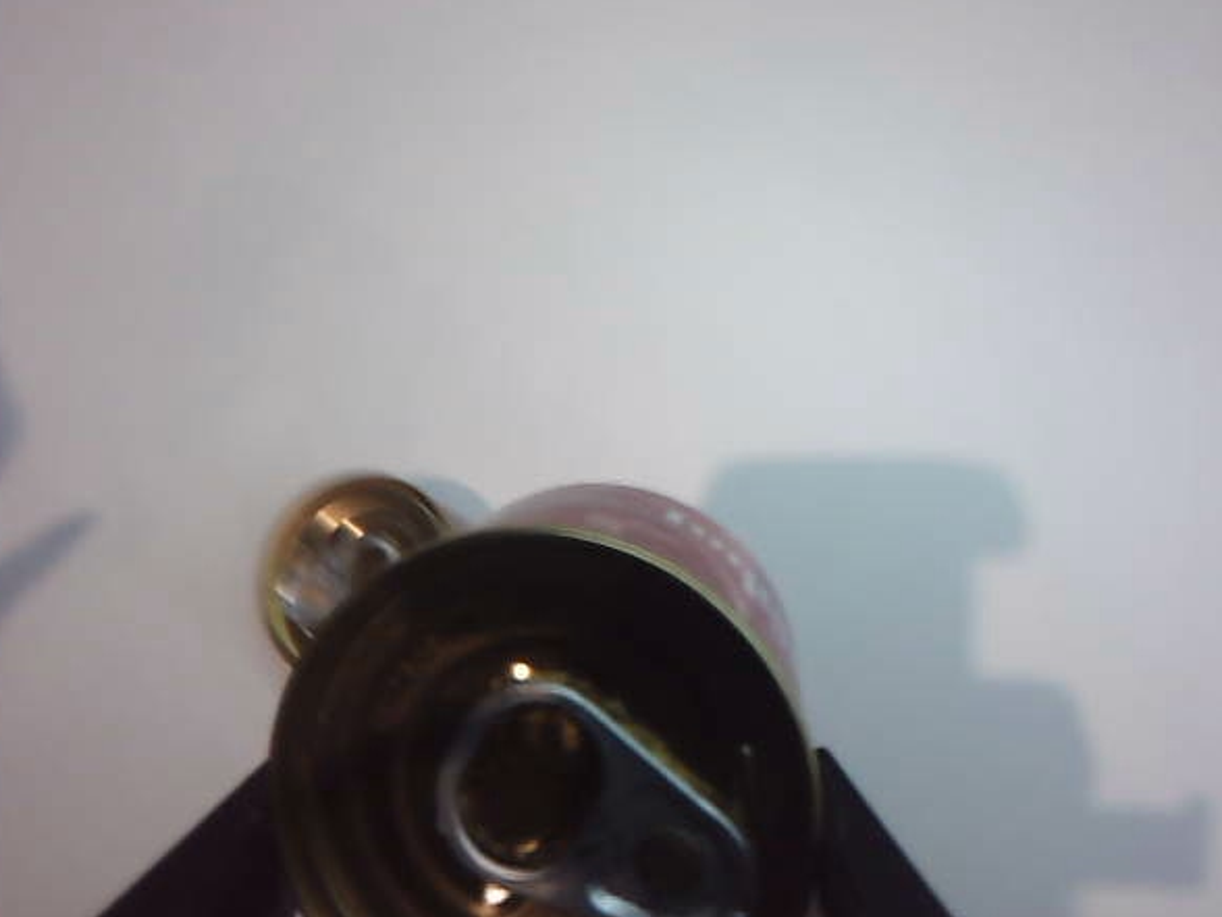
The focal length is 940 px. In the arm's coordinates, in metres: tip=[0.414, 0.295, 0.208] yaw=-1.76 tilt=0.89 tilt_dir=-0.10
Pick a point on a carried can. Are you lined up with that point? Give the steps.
Carried can: pixel (553, 757)
Going straight down, the gripper lands at: (557, 789)
Gap right in the picture ≈ 0.001 m
Gap up in the picture ≈ 0.003 m
Picture right, in the arm's axes = (cos(yaw), sin(yaw)) = (cos(-1.76), sin(-1.76)) = (-0.188, -0.982)
Picture up, in the arm's axes = (-sin(yaw), cos(yaw)) = (0.982, -0.188)
Move = gap right * picture right + gap up * picture up = 0.001 * (-0.188, -0.982) + 0.003 * (0.982, -0.188) = (0.003, -0.002) m
Target = tip + move = (0.414, 0.295) + (0.003, -0.002) = (0.417, 0.293) m
Length of the move = sqrt(0.003^2 + (-0.002)^2) = 0.004 m
Lined up (within 0.02 m)? 0.004 < 0.02, so yes
